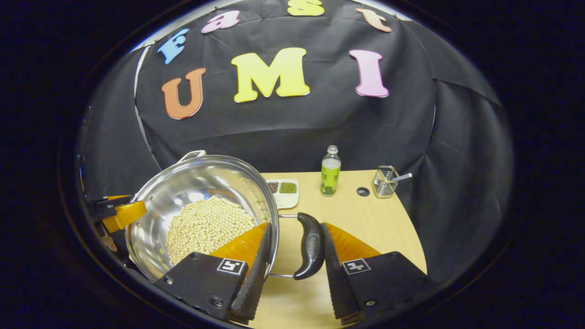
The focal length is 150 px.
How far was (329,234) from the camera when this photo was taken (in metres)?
0.114

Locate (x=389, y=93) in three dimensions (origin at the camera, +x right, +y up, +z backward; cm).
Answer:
(46.7, 41.4, -51.2)

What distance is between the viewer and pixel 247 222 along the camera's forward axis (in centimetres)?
19.5

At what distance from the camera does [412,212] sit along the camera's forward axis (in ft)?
2.632

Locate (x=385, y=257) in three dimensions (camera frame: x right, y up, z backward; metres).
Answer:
(0.059, -0.065, -0.064)

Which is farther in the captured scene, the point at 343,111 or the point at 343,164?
the point at 343,164

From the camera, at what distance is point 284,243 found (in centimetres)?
36.9

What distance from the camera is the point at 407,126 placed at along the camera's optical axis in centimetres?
59.8

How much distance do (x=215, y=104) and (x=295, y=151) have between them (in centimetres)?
49.7

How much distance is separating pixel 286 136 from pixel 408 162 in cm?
79.0

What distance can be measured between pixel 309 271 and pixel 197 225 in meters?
0.199

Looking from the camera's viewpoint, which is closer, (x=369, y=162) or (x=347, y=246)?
(x=347, y=246)

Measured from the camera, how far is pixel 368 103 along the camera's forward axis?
22.28 inches

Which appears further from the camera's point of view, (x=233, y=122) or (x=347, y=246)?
(x=233, y=122)

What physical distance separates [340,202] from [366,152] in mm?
398

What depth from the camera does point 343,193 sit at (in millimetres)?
533

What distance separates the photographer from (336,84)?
543 mm

